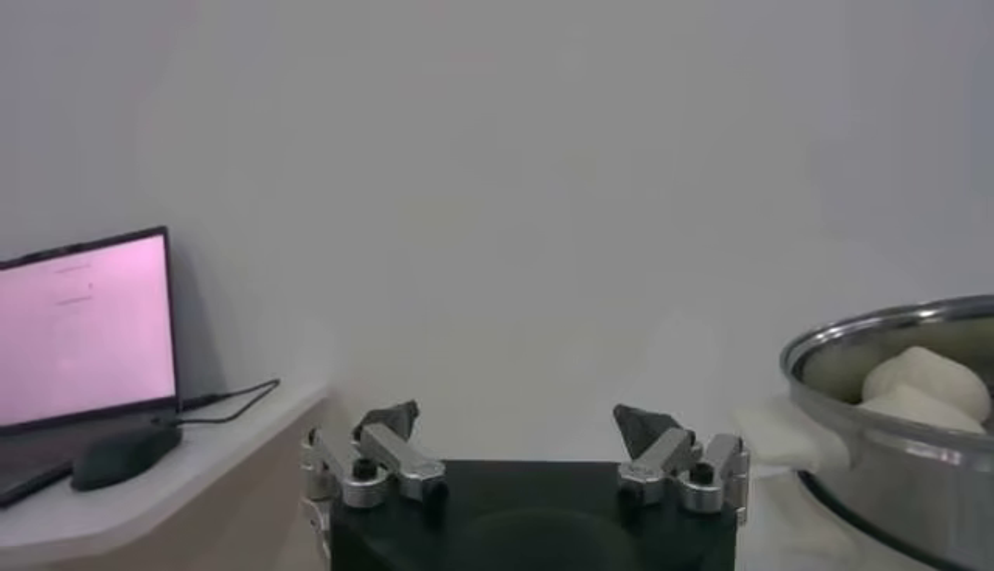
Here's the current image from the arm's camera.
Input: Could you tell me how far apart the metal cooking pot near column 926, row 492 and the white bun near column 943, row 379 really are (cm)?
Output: 17.6 cm.
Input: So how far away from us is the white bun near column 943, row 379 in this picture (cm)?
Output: 37.6 cm.
